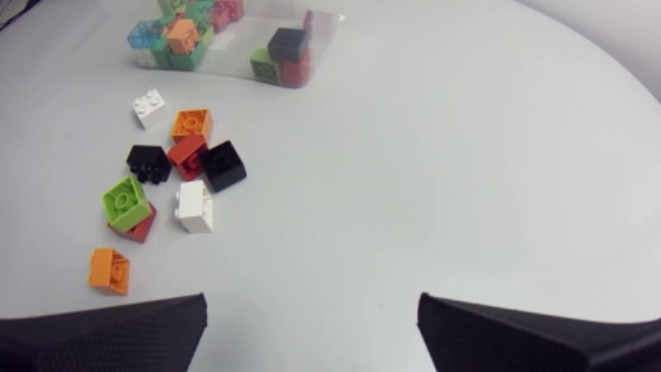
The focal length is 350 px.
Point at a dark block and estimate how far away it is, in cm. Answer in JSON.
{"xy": [220, 160], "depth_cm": 28.7}
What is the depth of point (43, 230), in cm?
27.8
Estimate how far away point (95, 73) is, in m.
0.381
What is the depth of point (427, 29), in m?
0.407
